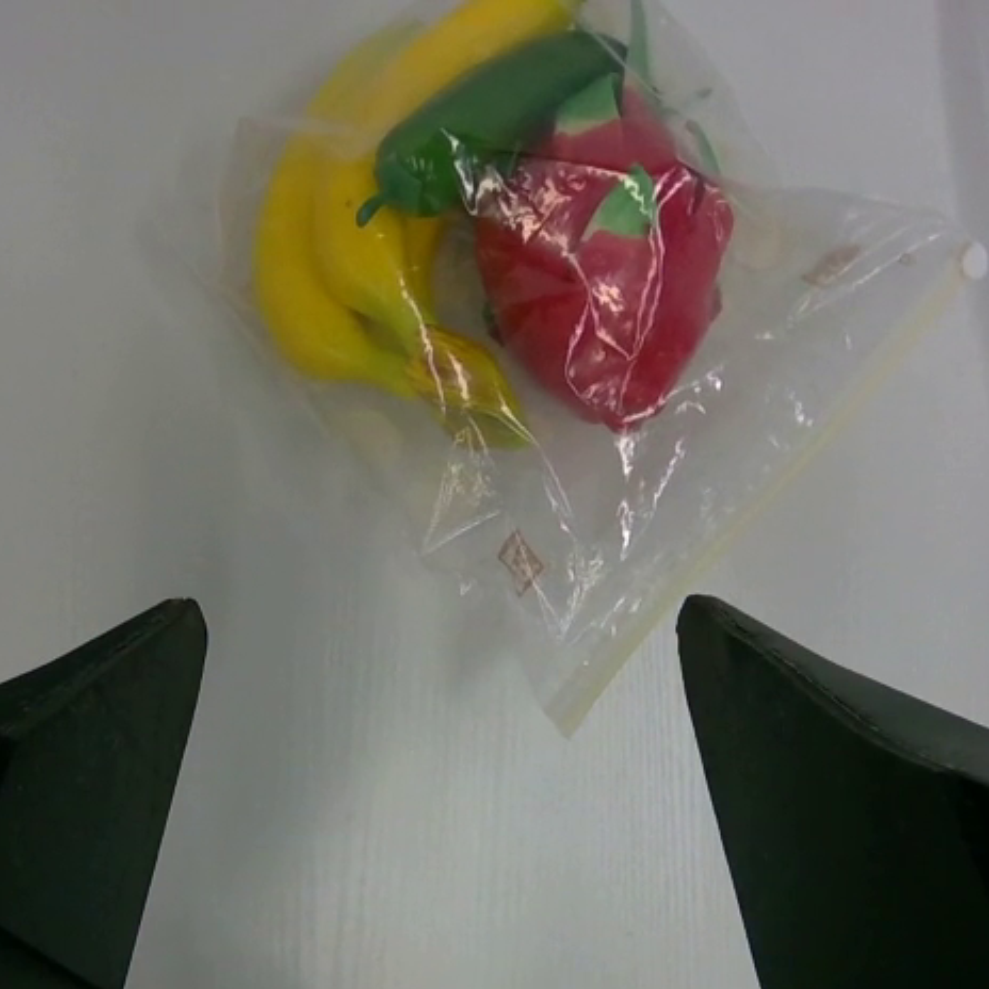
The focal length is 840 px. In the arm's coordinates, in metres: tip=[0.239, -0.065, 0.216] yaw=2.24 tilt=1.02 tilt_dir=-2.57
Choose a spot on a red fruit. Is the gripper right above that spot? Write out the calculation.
Red fruit: at (604, 235)
Going straight down, the gripper lands at: (372, 626)
Offset right in the picture ~ 0.072 m
Offset up in the picture ~ 0.131 m
Picture right, in the arm's axes = (cos(yaw), sin(yaw)) = (cos(2.24), sin(2.24)) = (-0.620, 0.784)
Picture up, in the arm's axes = (-sin(yaw), cos(yaw)) = (-0.784, -0.620)
Move = offset right * picture right + offset up * picture up = 0.072 * (-0.620, 0.784) + 0.131 * (-0.784, -0.620) = (-0.147, -0.025) m
New position = tip + move = (0.239, -0.065) + (-0.147, -0.025) = (0.092, -0.090) m
Length of the move = sqrt((-0.147)**2 + (-0.025)**2) = 0.149 m
Lined up (within 0.02 m)? 0.149 >= 0.02, so no
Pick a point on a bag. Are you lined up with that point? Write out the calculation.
Bag: at (529, 271)
Going straight down, the gripper lands at: (372, 626)
Offset right in the picture ~ 0.048 m
Offset up in the picture ~ 0.122 m
Picture right, in the arm's axes = (cos(yaw), sin(yaw)) = (cos(2.24), sin(2.24)) = (-0.620, 0.784)
Picture up, in the arm's axes = (-sin(yaw), cos(yaw)) = (-0.784, -0.620)
Move = offset right * picture right + offset up * picture up = 0.048 * (-0.620, 0.784) + 0.122 * (-0.784, -0.620) = (-0.125, -0.038) m
New position = tip + move = (0.239, -0.065) + (-0.125, -0.038) = (0.114, -0.103) m
Length of the move = sqrt((-0.125)**2 + (-0.038)**2) = 0.131 m
Lined up (within 0.02 m)? 0.131 >= 0.02, so no
